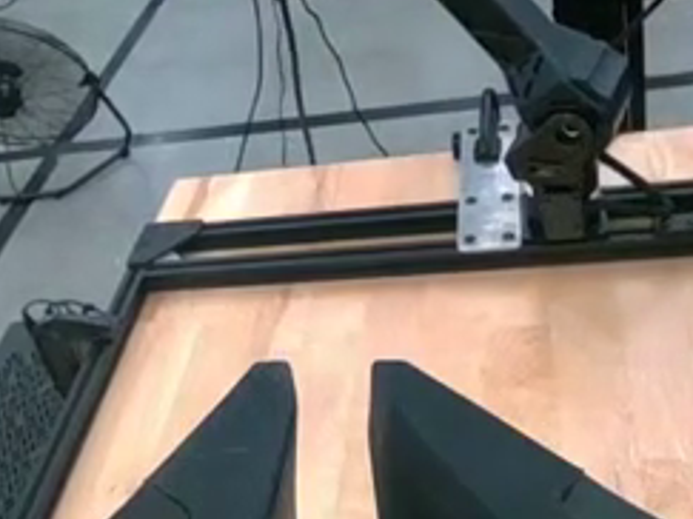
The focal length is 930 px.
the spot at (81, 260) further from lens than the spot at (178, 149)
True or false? False.
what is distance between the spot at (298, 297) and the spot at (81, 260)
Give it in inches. 71.6
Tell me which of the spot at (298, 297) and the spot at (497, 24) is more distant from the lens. spot at (298, 297)
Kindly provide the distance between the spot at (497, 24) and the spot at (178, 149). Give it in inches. 89.9
